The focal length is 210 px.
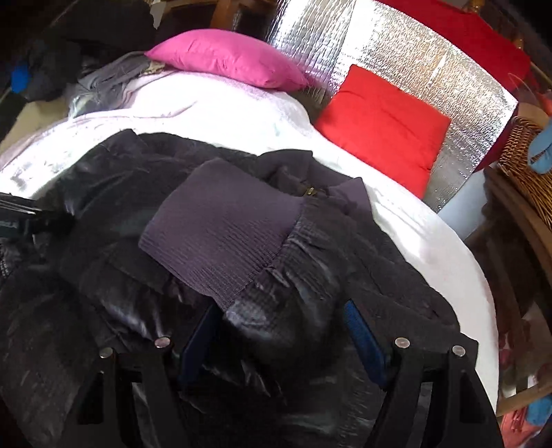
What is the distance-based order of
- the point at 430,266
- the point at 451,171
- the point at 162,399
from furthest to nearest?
the point at 451,171, the point at 430,266, the point at 162,399

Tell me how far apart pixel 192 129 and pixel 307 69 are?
2.032ft

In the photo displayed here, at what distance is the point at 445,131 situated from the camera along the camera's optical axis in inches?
20.73

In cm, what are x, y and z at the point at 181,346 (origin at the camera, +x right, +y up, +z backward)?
(-3.7, -4.0, -6.8)

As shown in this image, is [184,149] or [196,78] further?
[196,78]

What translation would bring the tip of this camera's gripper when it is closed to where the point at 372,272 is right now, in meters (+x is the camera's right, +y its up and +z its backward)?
(0.098, 0.004, -0.079)

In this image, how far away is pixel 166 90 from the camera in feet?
1.239

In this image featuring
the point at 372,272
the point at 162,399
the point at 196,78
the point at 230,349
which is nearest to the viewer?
the point at 162,399

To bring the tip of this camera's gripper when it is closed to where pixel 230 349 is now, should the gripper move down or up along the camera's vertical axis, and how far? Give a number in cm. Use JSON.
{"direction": "down", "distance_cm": 2.4}

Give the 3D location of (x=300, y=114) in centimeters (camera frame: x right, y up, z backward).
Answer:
(5.1, 31.1, -44.9)

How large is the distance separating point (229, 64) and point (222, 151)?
27.0 centimetres

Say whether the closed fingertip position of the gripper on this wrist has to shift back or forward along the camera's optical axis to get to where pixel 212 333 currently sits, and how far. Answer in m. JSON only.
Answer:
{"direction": "back", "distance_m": 0.034}

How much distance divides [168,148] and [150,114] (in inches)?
11.26

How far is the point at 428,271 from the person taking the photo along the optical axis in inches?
10.91

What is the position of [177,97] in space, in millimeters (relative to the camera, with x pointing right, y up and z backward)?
(-246, 349, -379)

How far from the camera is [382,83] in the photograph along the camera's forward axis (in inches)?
21.17

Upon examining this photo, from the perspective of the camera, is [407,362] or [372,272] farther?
[372,272]

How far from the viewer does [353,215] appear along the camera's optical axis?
0.257m

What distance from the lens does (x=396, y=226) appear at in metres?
0.312

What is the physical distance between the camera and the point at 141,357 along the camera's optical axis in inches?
2.26

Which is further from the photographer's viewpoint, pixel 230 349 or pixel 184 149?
pixel 184 149

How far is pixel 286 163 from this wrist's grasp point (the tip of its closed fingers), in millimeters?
208

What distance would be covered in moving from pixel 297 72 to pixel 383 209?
1.650 feet

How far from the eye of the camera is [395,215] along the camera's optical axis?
0.333 metres

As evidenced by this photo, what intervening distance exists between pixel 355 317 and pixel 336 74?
0.885 meters

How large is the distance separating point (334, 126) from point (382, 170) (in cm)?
18.9

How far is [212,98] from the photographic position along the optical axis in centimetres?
37.8
